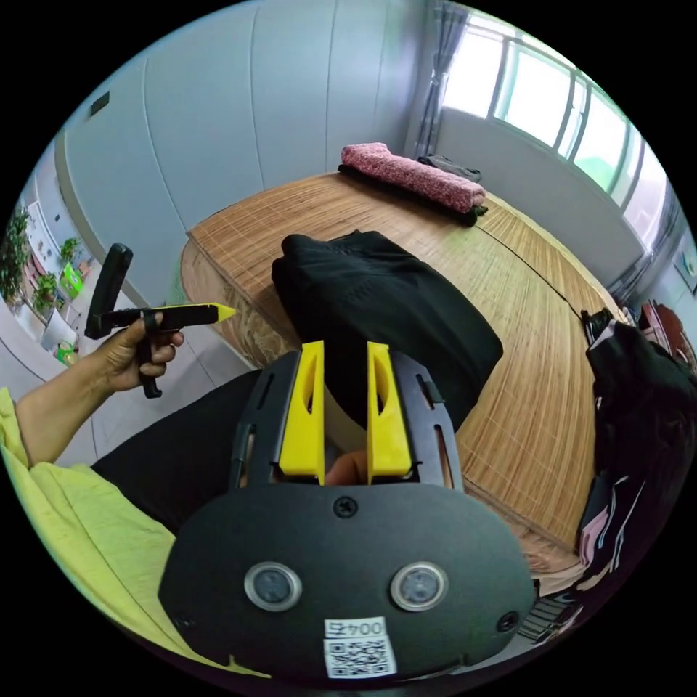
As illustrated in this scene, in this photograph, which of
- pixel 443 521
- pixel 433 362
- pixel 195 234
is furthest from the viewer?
pixel 195 234

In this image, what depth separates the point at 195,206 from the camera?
88.4cm

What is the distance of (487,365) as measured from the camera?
0.987 ft

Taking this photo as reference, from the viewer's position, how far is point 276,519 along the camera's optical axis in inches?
1.64

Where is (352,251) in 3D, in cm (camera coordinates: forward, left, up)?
(36.3, -0.8, 19.8)

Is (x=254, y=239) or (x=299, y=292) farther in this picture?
(x=254, y=239)

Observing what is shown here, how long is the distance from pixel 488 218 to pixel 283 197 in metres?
0.969

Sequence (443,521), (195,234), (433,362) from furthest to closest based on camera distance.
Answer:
(195,234), (433,362), (443,521)

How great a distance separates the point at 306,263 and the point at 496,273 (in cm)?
60.5

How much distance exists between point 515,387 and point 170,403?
150.9 cm

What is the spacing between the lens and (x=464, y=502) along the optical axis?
4.3cm

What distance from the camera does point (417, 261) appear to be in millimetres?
349

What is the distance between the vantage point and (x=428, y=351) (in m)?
0.280

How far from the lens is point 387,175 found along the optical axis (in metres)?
0.664

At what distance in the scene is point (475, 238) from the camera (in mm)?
614

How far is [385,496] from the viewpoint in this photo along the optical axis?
0.155 feet

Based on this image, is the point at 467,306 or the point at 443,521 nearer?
the point at 443,521

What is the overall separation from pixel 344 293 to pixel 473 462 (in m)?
0.357

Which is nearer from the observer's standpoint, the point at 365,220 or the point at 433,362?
the point at 433,362

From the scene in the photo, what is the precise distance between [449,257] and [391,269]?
32.7 centimetres

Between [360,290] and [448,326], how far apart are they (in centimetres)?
14.8

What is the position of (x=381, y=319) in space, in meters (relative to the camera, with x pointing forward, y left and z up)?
(0.283, -0.047, 0.049)

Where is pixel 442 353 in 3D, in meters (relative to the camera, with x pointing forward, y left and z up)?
(0.280, -0.138, 0.002)
